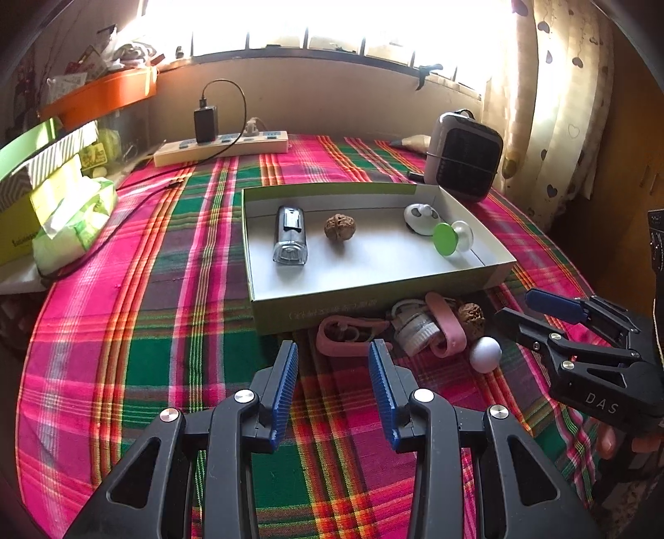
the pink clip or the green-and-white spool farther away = green-and-white spool
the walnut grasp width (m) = 0.028
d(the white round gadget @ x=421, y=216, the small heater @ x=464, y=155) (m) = 0.154
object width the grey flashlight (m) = 0.024
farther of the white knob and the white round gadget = white round gadget
